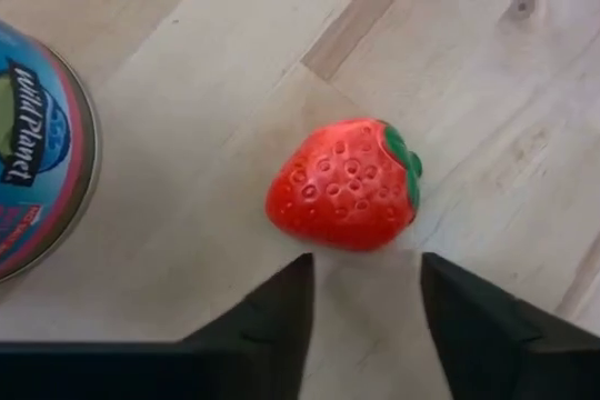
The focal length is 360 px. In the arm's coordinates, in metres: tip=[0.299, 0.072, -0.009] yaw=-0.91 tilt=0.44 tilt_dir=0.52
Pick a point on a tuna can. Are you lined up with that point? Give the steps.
Tuna can: pixel (37, 123)
Spot straight below the gripper: (367, 264)
Offset right in the picture ≈ -0.089 m
Offset up in the picture ≈ 0.037 m
Picture right, in the arm's axes = (cos(yaw), sin(yaw)) = (cos(-0.91), sin(-0.91)) = (0.614, -0.790)
Picture up, in the arm's axes = (-sin(yaw), cos(yaw)) = (0.790, 0.614)
Move = offset right * picture right + offset up * picture up = -0.089 * (0.614, -0.790) + 0.037 * (0.790, 0.614) = (-0.025, 0.093) m
Goal = tip + move = (0.299, 0.072) + (-0.025, 0.093) = (0.274, 0.165) m
Distance to move = sqrt((-0.025)^2 + 0.093^2) = 0.096 m
Lined up (within 0.02 m)? 0.096 >= 0.02, so no
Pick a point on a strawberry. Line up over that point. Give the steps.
Strawberry: pixel (342, 195)
Spot straight below the gripper: (367, 264)
Offset right in the picture ≈ -0.010 m
Offset up in the picture ≈ 0.020 m
Picture right, in the arm's axes = (cos(yaw), sin(yaw)) = (cos(-0.91), sin(-0.91)) = (0.614, -0.790)
Picture up, in the arm's axes = (-sin(yaw), cos(yaw)) = (0.790, 0.614)
Move = offset right * picture right + offset up * picture up = -0.010 * (0.614, -0.790) + 0.020 * (0.790, 0.614) = (0.010, 0.020) m
Goal = tip + move = (0.299, 0.072) + (0.010, 0.020) = (0.309, 0.092) m
Distance to move = sqrt(0.010^2 + 0.020^2) = 0.022 m
Lined up before moving (within 0.02 m)? 0.022 >= 0.02, so no
